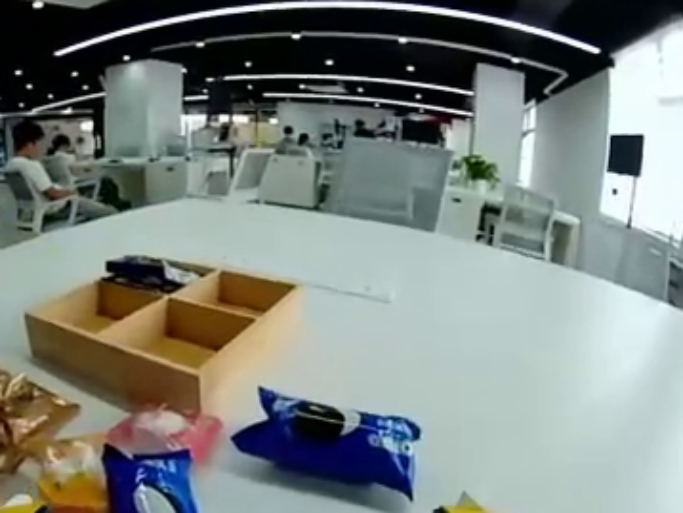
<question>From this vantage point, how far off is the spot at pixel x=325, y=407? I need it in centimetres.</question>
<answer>23.2 cm.</answer>
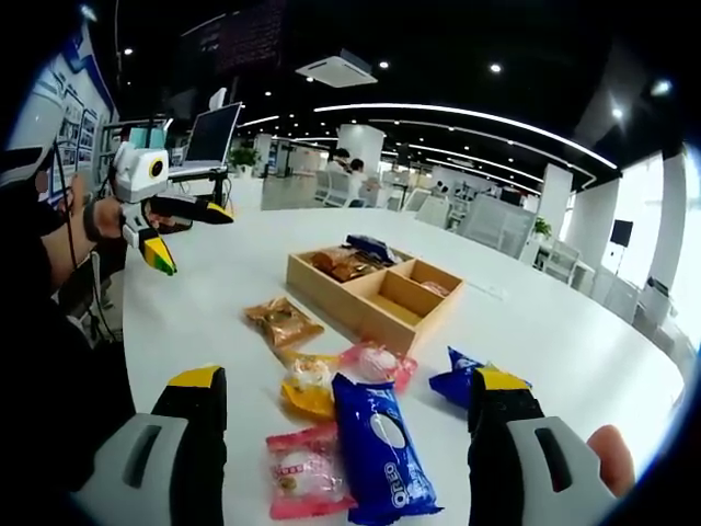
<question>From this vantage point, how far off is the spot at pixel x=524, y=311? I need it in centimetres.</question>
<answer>38.2 cm.</answer>
